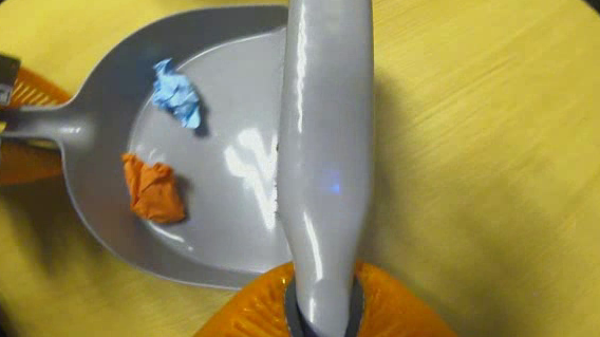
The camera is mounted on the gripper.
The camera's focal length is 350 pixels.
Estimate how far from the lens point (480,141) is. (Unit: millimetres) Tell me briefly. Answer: 238 millimeters or so.
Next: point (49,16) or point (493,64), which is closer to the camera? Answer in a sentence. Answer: Point (493,64) is the nearer one.
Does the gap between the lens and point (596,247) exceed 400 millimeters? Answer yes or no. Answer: No
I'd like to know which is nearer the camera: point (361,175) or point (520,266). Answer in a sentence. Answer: That would be point (361,175).
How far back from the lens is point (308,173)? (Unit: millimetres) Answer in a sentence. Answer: Point (308,173) sits about 110 millimeters away.
